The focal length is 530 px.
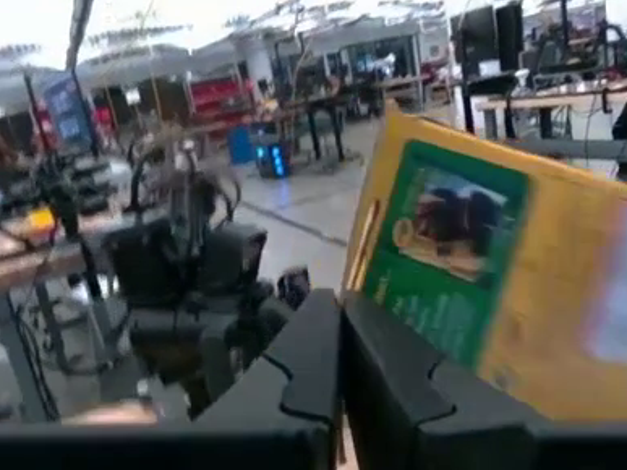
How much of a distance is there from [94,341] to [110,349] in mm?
156

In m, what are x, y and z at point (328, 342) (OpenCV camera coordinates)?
(0.002, 0.016, 0.080)

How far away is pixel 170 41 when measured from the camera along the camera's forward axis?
4.89 meters

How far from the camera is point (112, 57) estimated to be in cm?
478.0

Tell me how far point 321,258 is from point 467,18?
1955 mm

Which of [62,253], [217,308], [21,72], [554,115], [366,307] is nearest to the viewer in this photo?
[366,307]

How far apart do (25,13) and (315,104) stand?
2.70 m

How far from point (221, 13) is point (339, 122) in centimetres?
157.0

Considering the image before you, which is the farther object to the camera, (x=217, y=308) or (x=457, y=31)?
(x=457, y=31)

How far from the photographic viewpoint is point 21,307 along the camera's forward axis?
64.43 inches

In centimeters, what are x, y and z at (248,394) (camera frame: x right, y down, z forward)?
(-0.8, 1.9, 6.4)

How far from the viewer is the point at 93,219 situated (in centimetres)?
169.0

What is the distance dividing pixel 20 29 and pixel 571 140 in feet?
13.52

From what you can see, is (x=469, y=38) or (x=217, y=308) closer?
(x=217, y=308)

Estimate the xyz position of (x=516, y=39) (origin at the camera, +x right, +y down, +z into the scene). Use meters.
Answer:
(1.361, -1.317, 3.572)

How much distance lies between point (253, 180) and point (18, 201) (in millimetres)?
3363

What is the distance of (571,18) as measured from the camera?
11.450ft

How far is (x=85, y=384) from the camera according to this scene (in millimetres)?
2372

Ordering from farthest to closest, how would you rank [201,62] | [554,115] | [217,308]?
[201,62] → [554,115] → [217,308]

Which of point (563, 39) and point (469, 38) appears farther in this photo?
point (469, 38)

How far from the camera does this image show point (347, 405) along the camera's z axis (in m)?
0.10

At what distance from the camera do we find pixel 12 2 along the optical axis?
3.91 m

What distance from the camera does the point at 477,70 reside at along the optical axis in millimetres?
3784
